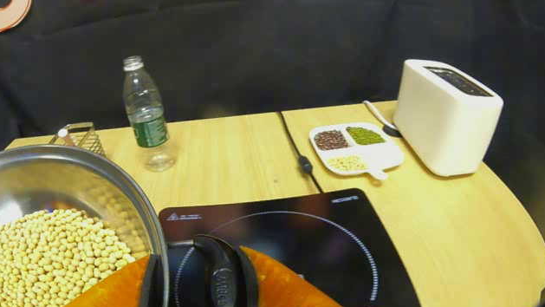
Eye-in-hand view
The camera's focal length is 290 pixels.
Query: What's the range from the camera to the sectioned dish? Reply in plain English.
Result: The depth is 49.6 cm.
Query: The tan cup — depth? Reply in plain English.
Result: I'd need a view that shows the tan cup, and this one doesn't.
